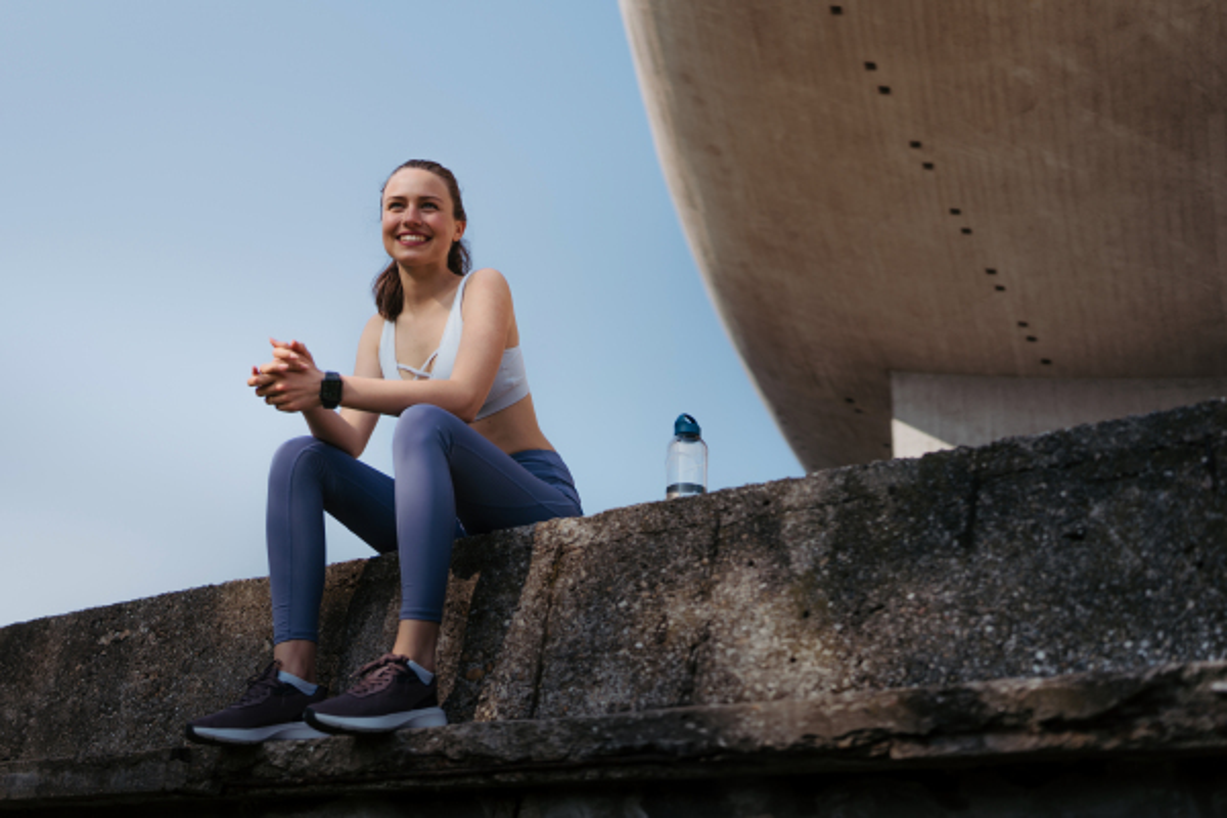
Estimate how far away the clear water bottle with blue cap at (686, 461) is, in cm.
534.4
